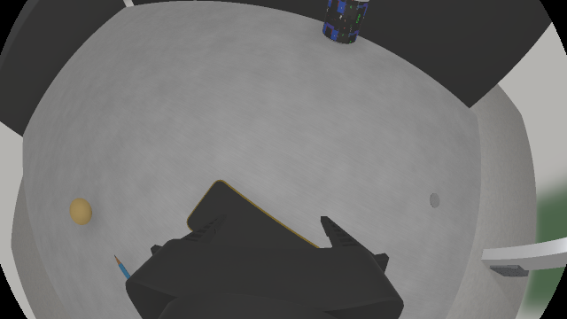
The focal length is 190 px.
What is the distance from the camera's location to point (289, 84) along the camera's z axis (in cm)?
27.2

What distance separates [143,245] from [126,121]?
214mm

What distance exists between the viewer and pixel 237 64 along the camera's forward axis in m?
0.287

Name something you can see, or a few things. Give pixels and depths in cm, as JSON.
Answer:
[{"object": "can", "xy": [344, 19], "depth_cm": 26.2}, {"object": "coin", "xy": [434, 200], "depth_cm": 21.0}, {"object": "ball", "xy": [81, 210], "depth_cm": 15.7}, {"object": "phone", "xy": [243, 221], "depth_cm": 19.4}]

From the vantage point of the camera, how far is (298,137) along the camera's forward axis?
240 mm

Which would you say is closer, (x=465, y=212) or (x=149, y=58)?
(x=465, y=212)

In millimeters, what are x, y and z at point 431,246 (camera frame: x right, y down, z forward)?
(212, 124, 189)

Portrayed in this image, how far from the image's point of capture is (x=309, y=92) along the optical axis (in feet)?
0.876

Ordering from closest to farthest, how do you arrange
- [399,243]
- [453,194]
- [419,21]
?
[399,243], [453,194], [419,21]

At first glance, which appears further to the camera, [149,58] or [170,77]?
[149,58]

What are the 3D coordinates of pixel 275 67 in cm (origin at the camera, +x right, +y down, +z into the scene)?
(-1.2, -15.1, 28.5)

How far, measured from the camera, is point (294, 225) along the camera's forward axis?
202mm

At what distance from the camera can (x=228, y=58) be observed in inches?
11.57

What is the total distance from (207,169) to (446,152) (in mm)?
381

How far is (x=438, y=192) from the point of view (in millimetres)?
216

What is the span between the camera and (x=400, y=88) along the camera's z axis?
0.283 metres

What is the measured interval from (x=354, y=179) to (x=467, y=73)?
0.438m

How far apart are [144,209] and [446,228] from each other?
43.9 cm
